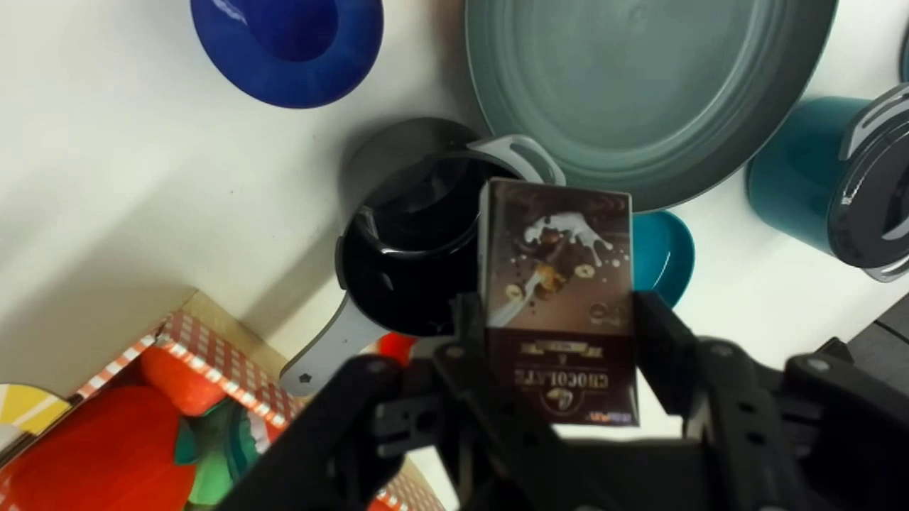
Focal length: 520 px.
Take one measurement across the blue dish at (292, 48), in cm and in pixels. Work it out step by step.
Physical size ≈ 7.2 cm
Edge pixels: (208, 53), (377, 53)
Apparent size = 377 − 208 = 169 px
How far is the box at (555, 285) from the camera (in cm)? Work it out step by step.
Physical size ≈ 6.9 cm
Edge pixels: (552, 186), (561, 422)
Apparent size = √((561 − 552)² + (422 − 186)²) = 236 px
Depth = focal length × physical size ÷ apparent size = 520 × 6.9 ÷ 236 = 15.2 cm
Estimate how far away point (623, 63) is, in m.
0.352
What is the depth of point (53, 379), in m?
0.331
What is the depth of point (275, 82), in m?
0.258
